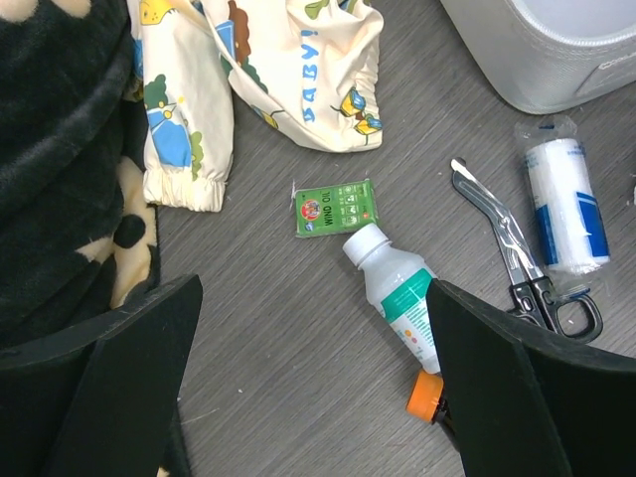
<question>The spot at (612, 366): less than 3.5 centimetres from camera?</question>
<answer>No</answer>
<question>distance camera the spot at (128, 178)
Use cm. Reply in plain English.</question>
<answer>33.1 centimetres, roughly.</answer>
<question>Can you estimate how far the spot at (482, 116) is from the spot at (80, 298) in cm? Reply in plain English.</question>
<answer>About 31.0 centimetres, straight-line.</answer>
